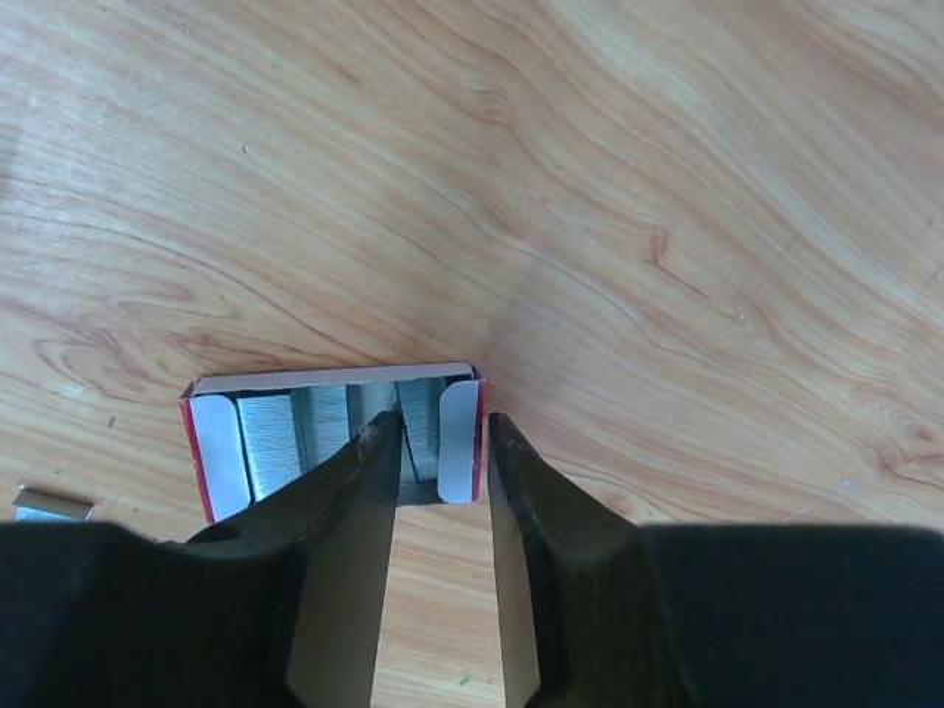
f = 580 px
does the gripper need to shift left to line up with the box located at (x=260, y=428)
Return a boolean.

true

